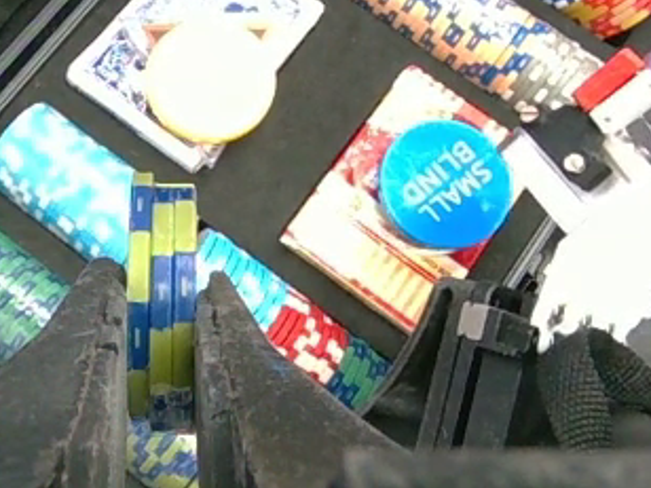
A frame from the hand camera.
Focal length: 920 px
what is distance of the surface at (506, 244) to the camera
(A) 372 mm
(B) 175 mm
A
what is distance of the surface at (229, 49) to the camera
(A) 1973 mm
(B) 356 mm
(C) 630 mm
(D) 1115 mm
B
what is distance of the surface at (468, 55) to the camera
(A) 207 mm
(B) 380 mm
B
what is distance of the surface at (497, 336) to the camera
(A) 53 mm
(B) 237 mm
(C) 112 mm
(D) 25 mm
B
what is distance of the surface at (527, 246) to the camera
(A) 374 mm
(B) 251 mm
A
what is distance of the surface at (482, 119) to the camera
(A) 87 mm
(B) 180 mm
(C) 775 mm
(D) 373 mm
D
